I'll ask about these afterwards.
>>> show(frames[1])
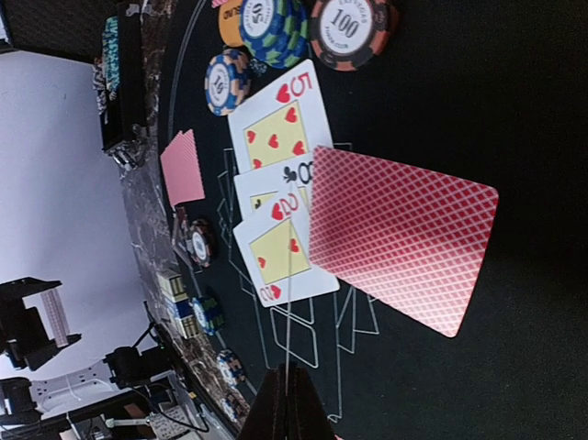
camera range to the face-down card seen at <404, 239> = 121 millimeters
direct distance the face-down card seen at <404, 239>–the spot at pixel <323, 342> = 92 millimeters
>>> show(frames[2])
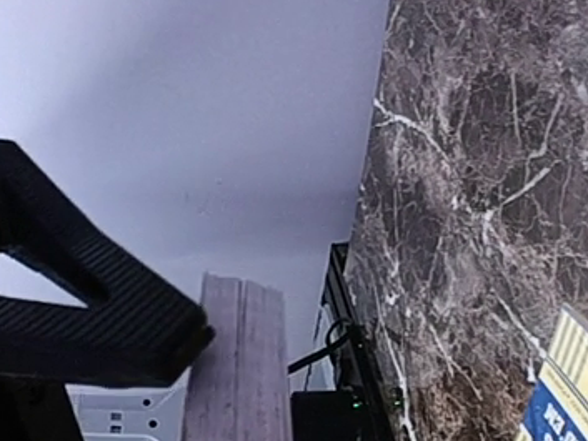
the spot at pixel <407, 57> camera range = 418 millimeters
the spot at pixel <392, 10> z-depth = 451 millimeters
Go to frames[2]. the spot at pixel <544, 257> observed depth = 246 millimeters
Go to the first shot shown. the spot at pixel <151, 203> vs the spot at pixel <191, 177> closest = the spot at pixel <191, 177>
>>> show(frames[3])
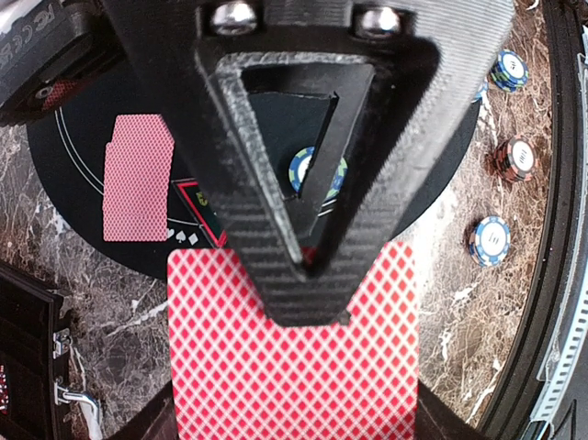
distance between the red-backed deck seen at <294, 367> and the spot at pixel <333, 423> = 19 millimeters
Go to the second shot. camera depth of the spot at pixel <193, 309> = 88 millimeters
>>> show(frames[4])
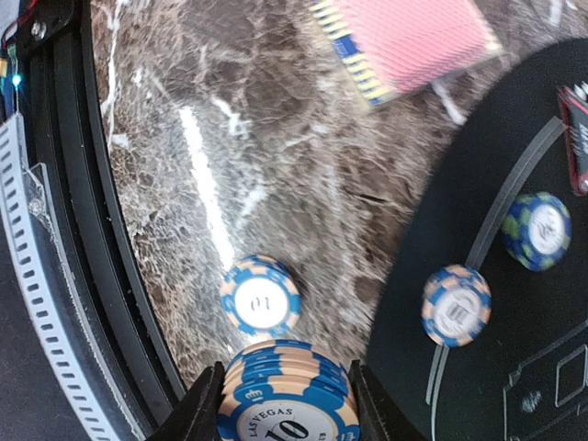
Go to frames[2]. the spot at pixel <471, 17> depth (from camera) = 312 millimeters
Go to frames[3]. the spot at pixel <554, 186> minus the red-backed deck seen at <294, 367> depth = 173 millimeters
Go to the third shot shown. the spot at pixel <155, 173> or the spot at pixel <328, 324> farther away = the spot at pixel <155, 173>
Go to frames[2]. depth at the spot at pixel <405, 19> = 422 millimeters
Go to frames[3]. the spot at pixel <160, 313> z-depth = 246 millimeters
